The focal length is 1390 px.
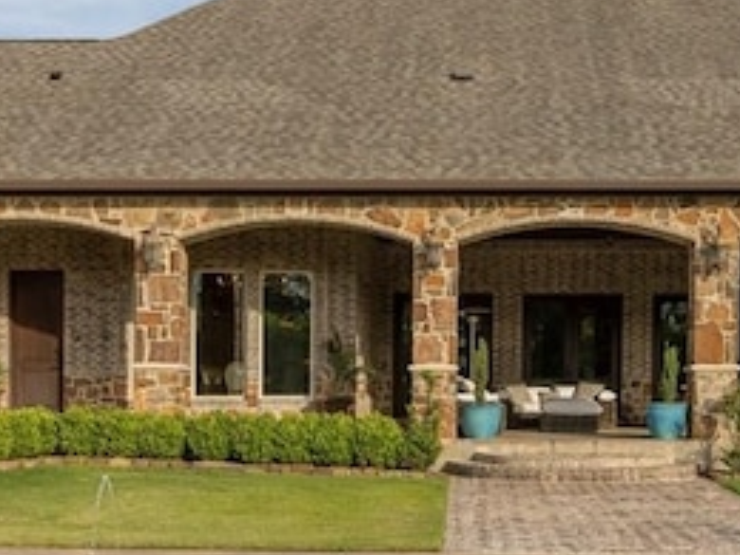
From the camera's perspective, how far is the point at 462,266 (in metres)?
24.2

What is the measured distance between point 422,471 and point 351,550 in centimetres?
628

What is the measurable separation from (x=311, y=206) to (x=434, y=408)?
10.8ft

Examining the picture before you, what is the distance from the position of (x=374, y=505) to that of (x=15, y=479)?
4800mm

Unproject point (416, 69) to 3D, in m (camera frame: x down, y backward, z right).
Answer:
(-3.45, -22.84, 0.78)

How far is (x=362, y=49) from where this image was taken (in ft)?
77.3

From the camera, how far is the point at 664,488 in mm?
17550

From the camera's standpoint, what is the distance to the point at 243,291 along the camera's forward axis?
22462 mm

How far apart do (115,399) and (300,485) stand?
6.26m

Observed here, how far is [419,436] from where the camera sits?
18573 mm

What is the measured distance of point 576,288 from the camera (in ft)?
79.2

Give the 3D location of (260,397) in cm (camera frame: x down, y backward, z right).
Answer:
(189, -2239, -174)

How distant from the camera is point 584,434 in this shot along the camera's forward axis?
21513mm

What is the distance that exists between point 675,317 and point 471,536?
38.1 ft

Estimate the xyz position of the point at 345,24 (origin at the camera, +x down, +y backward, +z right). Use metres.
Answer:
(-4.53, -24.54, -0.43)

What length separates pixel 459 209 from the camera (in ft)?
63.9

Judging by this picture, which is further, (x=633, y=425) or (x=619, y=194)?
(x=633, y=425)

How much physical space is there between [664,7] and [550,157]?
6.80m

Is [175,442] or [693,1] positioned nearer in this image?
[175,442]

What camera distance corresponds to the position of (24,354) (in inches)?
898
